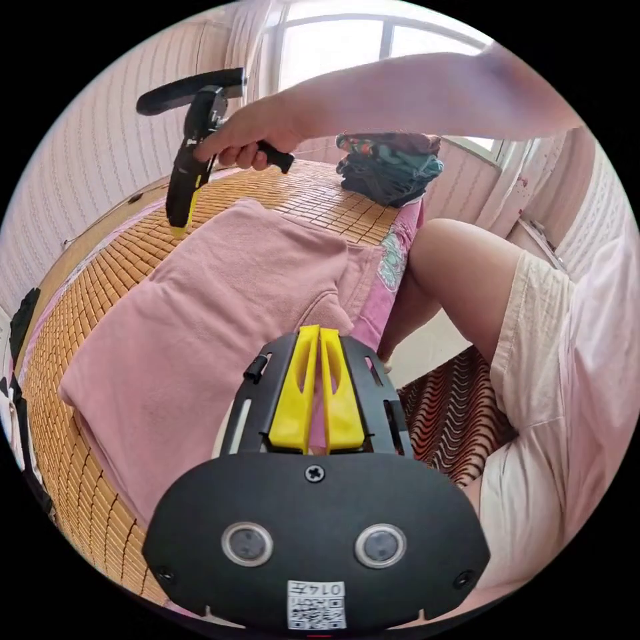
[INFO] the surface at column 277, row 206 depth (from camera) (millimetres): 411
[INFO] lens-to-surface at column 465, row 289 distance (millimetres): 251
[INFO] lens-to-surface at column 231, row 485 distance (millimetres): 39
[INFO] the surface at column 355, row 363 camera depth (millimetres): 92
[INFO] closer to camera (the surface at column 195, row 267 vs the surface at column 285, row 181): surface at column 195, row 267
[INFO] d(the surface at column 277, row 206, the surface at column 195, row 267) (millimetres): 310
